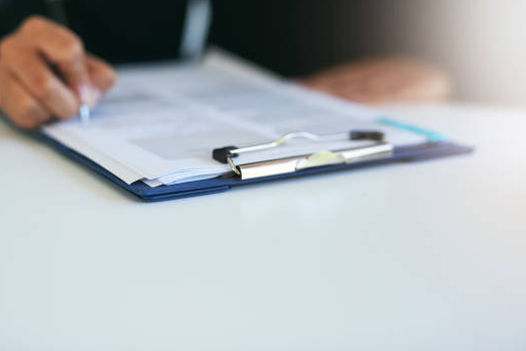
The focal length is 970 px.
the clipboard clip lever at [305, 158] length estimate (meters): 0.109
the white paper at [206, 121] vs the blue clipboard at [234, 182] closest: blue clipboard
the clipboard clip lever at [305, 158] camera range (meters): 0.604
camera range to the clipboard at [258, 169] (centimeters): 58.8
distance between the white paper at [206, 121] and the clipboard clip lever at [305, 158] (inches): 4.6
